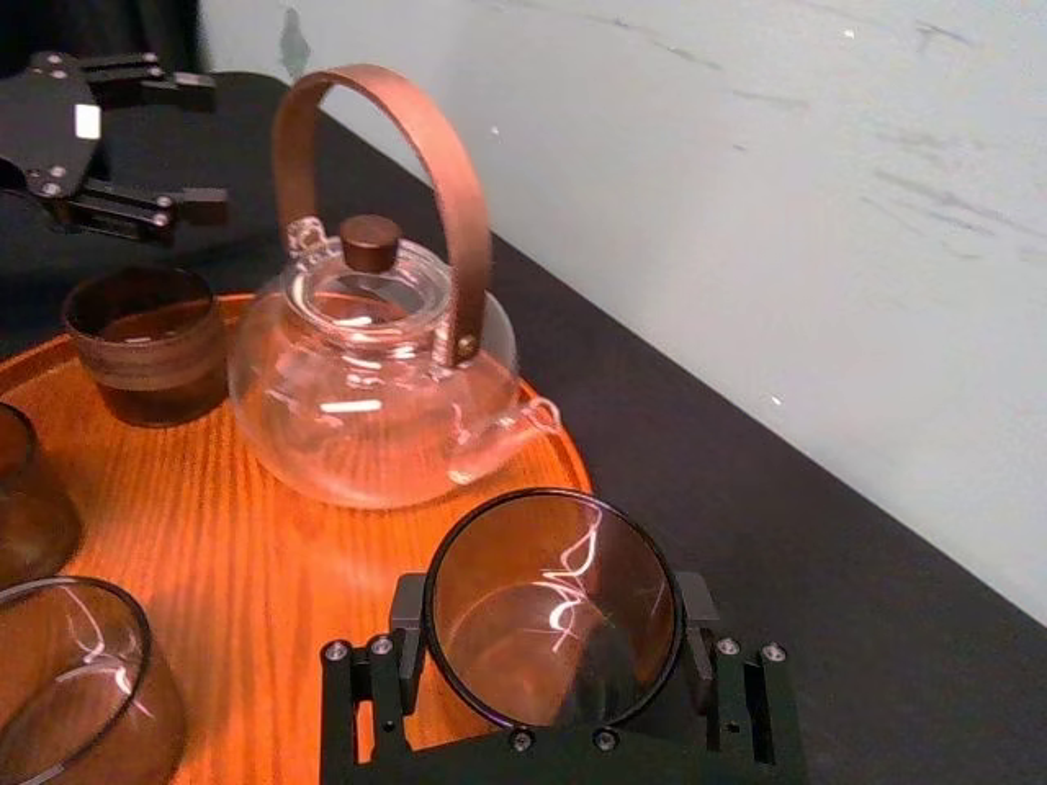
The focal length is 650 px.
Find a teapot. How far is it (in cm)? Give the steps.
Position in the image: (377, 383)
Edge pixels: (286, 96), (426, 499)
Size in pixels = √((426 − 286)² + (499 − 96)²) = 427 px
True size ≈ 18.5 cm
Depth = focal length × true size / size in pixels = 650 × 18.5 / 427 = 28.2 cm
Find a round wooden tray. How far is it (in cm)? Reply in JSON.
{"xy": [249, 573], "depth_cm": 28.4}
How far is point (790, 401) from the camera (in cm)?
39.5
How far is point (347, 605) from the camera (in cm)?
27.9
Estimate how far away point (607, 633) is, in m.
0.193
